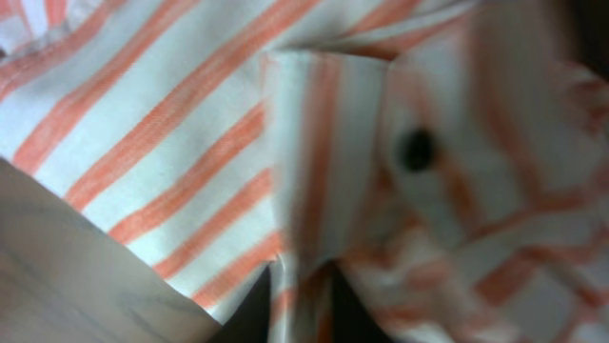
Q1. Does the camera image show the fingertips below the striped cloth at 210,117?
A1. yes

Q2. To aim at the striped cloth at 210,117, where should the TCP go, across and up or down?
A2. 3.5 cm to the left; 4.0 cm up

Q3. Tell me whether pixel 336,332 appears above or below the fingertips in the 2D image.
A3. below

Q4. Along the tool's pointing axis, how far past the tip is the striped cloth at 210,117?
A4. around 4.3 cm

